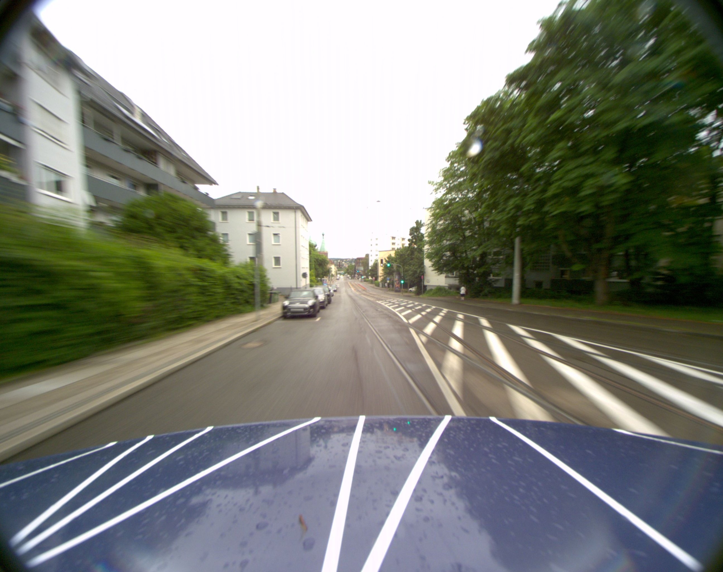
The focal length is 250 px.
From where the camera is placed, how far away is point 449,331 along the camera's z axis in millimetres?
9276

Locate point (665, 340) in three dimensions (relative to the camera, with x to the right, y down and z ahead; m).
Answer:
(9.64, 1.64, 8.08)

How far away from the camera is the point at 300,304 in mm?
12192

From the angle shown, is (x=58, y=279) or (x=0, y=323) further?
(x=58, y=279)

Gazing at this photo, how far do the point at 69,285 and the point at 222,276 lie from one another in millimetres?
6578

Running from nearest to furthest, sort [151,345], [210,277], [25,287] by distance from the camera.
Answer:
[25,287] → [151,345] → [210,277]

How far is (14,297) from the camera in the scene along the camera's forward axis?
13.1 feet

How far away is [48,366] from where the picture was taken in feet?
14.7

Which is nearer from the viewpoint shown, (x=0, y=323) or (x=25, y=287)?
(x=0, y=323)

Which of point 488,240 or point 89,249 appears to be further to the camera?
point 488,240

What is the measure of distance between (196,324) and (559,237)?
22.3 m

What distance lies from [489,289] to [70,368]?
92.4 ft

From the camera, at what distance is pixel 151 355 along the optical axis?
5960 millimetres

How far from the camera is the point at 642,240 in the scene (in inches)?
464

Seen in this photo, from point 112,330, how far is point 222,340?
2.39 m

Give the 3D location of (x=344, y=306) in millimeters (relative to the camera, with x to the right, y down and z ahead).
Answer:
(-1464, 1399, 20479)

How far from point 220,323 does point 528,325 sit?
43.1 feet

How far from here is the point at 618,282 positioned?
84.7 ft

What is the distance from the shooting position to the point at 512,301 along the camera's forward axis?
21951mm

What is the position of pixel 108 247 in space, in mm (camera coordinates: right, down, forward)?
(-6097, -994, 6079)

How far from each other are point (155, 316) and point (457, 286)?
121 ft

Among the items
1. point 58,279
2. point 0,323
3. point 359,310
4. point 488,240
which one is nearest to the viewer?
point 0,323

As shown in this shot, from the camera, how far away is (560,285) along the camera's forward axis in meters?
28.0
